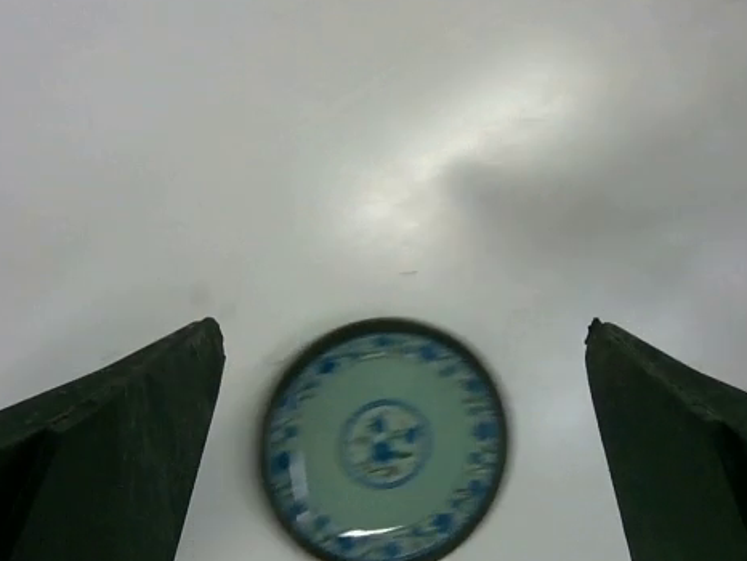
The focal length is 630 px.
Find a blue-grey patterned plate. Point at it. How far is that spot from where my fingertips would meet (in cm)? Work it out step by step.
Where the fingertips would meet: pixel (402, 337), depth ≈ 14.9 cm
Blue-grey patterned plate: pixel (383, 433), depth ≈ 37.6 cm
Ahead = object depth - fingertip depth = 37.6 - 14.9 = 22.7 cm
Right of the fingertips ≈ -2.1 cm
Down from the fingertips ≈ 8.6 cm
Straight-line distance = sqrt(ahead^2 + right^2 + down^2) = sqrt(22.7^2 + (-2.1)^2 + 8.6^2) = 24.4 cm
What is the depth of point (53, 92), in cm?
34.4
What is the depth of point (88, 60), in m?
0.348
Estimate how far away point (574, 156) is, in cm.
41.0
